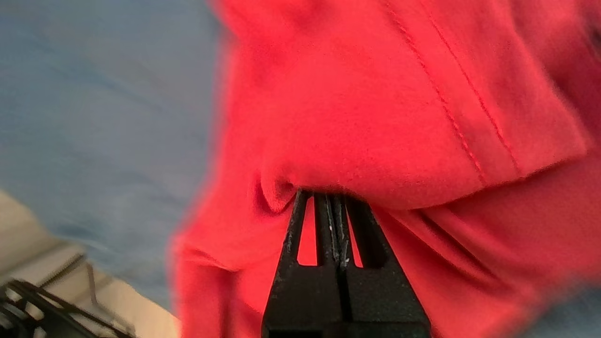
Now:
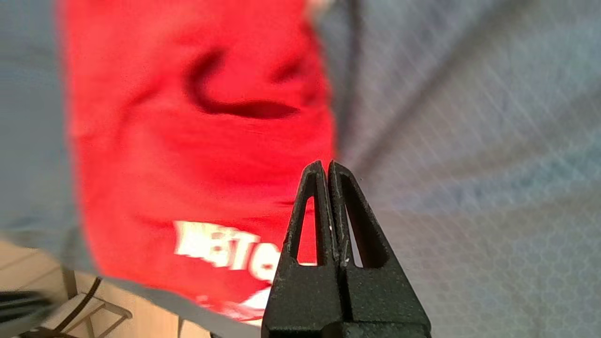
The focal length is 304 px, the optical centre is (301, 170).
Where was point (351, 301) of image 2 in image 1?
on the gripper
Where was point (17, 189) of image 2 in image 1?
[78, 201]
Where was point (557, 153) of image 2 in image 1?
out of view
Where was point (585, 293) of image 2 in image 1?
out of view
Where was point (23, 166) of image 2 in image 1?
[90, 182]
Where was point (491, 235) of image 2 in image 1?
out of view
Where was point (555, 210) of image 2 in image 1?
out of view
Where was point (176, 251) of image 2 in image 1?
out of view
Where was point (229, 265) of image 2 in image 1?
out of view
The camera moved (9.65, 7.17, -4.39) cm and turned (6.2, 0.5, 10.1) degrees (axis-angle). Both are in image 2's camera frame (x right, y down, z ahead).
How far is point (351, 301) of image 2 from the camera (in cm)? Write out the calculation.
Match in image 1: it moves with the camera, so can't triangulate
Estimated depth ≈ 7.1 cm
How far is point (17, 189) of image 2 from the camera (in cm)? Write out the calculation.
Match in image 1: (78, 201)
Lens distortion: small
Corrected for the turn = (78, 201) rotated by (-6.2, -0.5, -10.1) degrees = (81, 275)
Disparity in y = 275 - 189 = 86 px
Pixels from centre = 275 - 170 = 105 px
Depth = (focal length × move down - pixels from centre × move ahead) / disparity = (304 × 7.17 - 105 × (-4.39)) / 86 = (2179.68 - (-460.95)) / 86 = 2640.63 / 86 = 30.7 cm
